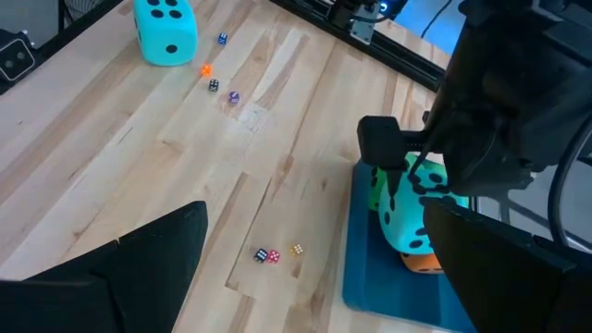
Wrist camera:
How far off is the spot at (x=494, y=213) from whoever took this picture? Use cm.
181.5 centimetres
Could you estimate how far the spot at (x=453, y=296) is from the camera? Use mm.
469 millimetres
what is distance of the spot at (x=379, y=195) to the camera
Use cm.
43.9 centimetres
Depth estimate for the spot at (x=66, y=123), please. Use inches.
15.5 inches
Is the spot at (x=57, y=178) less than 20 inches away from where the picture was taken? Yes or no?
Yes
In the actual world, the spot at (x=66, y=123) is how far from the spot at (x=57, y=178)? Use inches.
3.1 inches
